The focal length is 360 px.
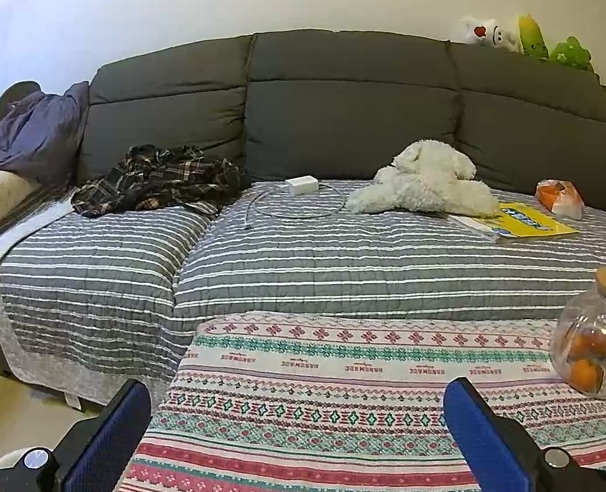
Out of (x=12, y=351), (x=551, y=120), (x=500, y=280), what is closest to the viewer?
(x=500, y=280)

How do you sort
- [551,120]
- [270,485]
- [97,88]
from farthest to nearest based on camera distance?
[97,88] > [551,120] > [270,485]

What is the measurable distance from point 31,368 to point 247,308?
22.69 inches

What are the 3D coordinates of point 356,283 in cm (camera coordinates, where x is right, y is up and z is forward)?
(7.0, -4.9, 47.5)

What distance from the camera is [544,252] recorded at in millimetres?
489

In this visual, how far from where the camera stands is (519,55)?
878mm

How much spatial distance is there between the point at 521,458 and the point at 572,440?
1.073 ft

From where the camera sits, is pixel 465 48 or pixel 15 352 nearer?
pixel 15 352

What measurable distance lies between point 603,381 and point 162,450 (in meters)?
0.486

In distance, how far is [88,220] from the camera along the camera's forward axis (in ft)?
2.191

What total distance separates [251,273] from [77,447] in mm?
434

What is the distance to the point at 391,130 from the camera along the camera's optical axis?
0.880 m

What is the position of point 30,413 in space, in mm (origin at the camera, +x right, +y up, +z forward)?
(-669, -388, 622)

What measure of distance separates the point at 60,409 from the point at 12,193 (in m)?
0.559

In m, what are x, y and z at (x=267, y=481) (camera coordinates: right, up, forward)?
(-0.029, -0.194, 0.253)

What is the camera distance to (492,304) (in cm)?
44.2

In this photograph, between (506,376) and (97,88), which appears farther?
(97,88)

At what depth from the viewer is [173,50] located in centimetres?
98.8

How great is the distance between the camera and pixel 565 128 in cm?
81.7

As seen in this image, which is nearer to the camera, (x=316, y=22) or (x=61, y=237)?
(x=61, y=237)

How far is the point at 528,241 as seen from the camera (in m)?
0.521

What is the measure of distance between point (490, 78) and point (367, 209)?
0.632 meters

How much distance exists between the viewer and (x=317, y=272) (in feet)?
1.607
